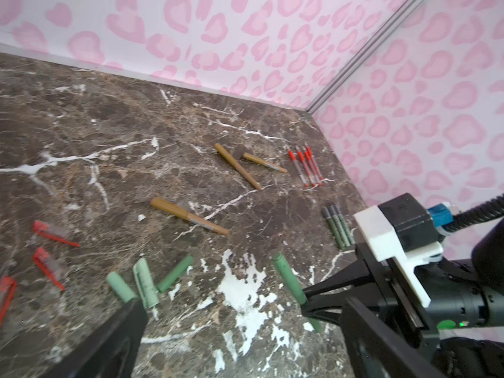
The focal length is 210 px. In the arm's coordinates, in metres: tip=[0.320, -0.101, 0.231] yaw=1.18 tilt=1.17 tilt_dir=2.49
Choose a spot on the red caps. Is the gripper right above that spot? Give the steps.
Red caps: pixel (46, 265)
Where the gripper would land: (138, 339)
Offset right in the image ≈ -0.114 m
Offset up in the image ≈ 0.061 m
Image right, in the arm's axes = (cos(yaw), sin(yaw)) = (cos(1.18), sin(1.18)) = (0.381, 0.925)
Image up, in the arm's axes = (-sin(yaw), cos(yaw)) = (-0.925, 0.381)
Move = offset right × image right + offset up × image up = -0.114 × (0.381, 0.925) + 0.061 × (-0.925, 0.381) = (-0.100, -0.082) m
New position = tip + move = (0.320, -0.101) + (-0.100, -0.082) = (0.220, -0.183) m
Distance to move = √((-0.100)² + (-0.082)²) = 0.129 m
Lined up (within 0.02 m)? 0.129 ≥ 0.02, so no
